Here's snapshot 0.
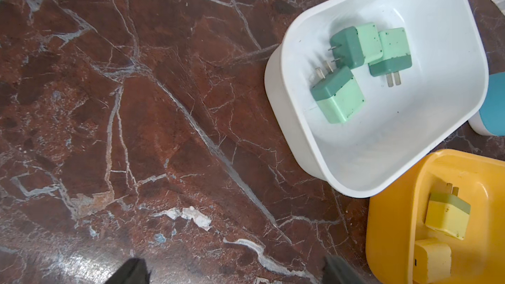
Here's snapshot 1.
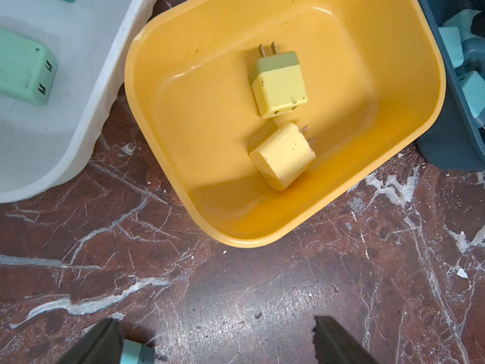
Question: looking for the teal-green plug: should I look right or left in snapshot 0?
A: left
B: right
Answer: B

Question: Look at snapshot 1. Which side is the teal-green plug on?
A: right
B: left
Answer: B

